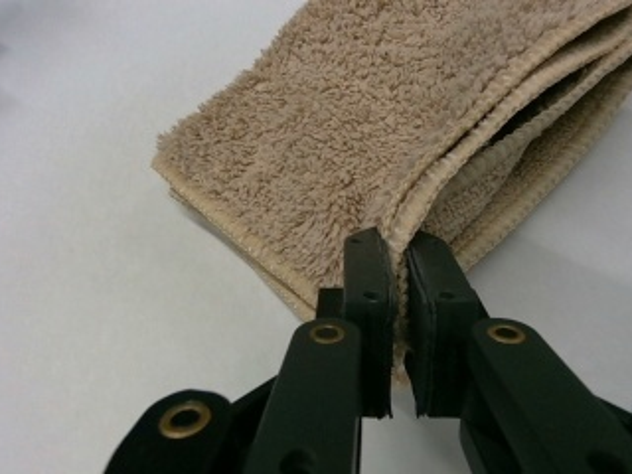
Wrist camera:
(1) Is the separation between the surface at 478,182 and the camera under 5 cm? Yes or no?
Solution: No.
(2) If I'm looking through this camera, how far away is the surface at 526,261?
Solution: The camera is 12.0 cm from the surface at 526,261.
(3) What is the true 3D distance from the surface at 520,271 to the surface at 526,261?
Solution: That's roughly 0.3 cm.
(4) Report the depth value at the surface at 145,137.
Solution: It's roughly 20.8 cm from the lens.
(5) quick check: the surface at 64,101 or the surface at 433,149 closer to cam?
Solution: Going with the surface at 433,149.
(6) Estimate how far from the lens the surface at 520,271 is.
Solution: I'd estimate 11.9 cm.
